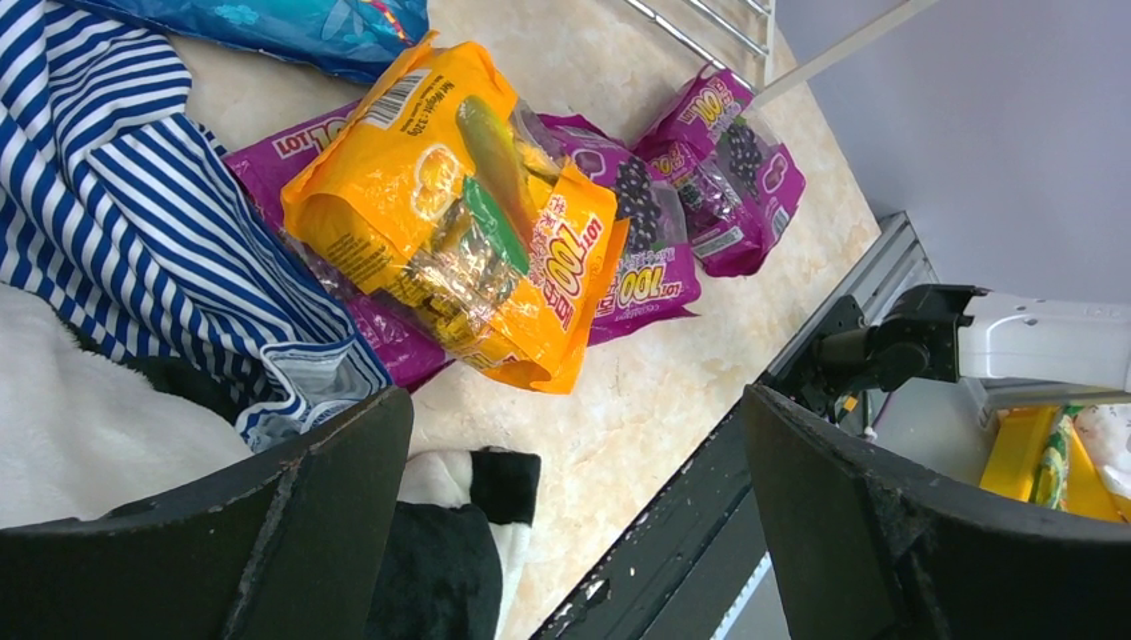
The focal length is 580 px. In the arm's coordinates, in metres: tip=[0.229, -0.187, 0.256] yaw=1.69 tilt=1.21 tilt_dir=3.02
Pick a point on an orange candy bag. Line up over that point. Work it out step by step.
Orange candy bag: pixel (464, 227)
Spot straight below the gripper: (363, 442)
Offset right in the image ≈ 0.010 m
Offset up in the image ≈ 0.095 m
Image right, in the arm's axes = (cos(yaw), sin(yaw)) = (cos(1.69), sin(1.69)) = (-0.119, 0.993)
Image up, in the arm's axes = (-sin(yaw), cos(yaw)) = (-0.993, -0.119)
Move = offset right × image right + offset up × image up = 0.010 × (-0.119, 0.993) + 0.095 × (-0.993, -0.119) = (-0.096, -0.001) m
New position = tip + move = (0.229, -0.187) + (-0.096, -0.001) = (0.133, -0.188) m
Length of the move = √((-0.096)² + (-0.001)²) = 0.096 m
Already lined up (within 0.02 m)? 0.096 ≥ 0.02, so no
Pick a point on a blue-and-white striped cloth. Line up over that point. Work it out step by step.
Blue-and-white striped cloth: pixel (139, 246)
Spot straight below the gripper: (363, 442)
Offset right in the image ≈ -0.124 m
Offset up in the image ≈ 0.086 m
Image right, in the arm's axes = (cos(yaw), sin(yaw)) = (cos(1.69), sin(1.69)) = (-0.119, 0.993)
Image up, in the arm's axes = (-sin(yaw), cos(yaw)) = (-0.993, -0.119)
Move = offset right × image right + offset up × image up = -0.124 × (-0.119, 0.993) + 0.086 × (-0.993, -0.119) = (-0.071, -0.133) m
New position = tip + move = (0.229, -0.187) + (-0.071, -0.133) = (0.158, -0.320) m
Length of the move = √((-0.071)² + (-0.133)²) = 0.151 m
Already lined up (within 0.02 m)? 0.151 ≥ 0.02, so no
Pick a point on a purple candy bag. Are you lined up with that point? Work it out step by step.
Purple candy bag: pixel (712, 150)
Spot straight below the gripper: (363, 442)
Offset right in the image ≈ 0.240 m
Offset up in the image ≈ 0.242 m
Image right, in the arm's axes = (cos(yaw), sin(yaw)) = (cos(1.69), sin(1.69)) = (-0.119, 0.993)
Image up, in the arm's axes = (-sin(yaw), cos(yaw)) = (-0.993, -0.119)
Move = offset right × image right + offset up × image up = 0.240 × (-0.119, 0.993) + 0.242 × (-0.993, -0.119) = (-0.269, 0.210) m
New position = tip + move = (0.229, -0.187) + (-0.269, 0.210) = (-0.040, 0.023) m
Length of the move = √((-0.269)² + 0.210²) = 0.341 m
Lined up (within 0.02 m)? 0.341 ≥ 0.02, so no
